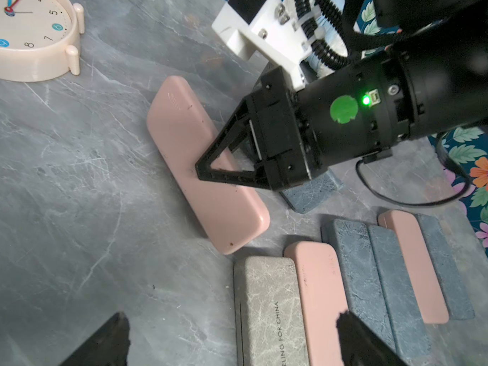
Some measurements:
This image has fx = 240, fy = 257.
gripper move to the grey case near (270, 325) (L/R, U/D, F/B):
right by 0.031 m / down by 0.132 m / forward by 0.091 m
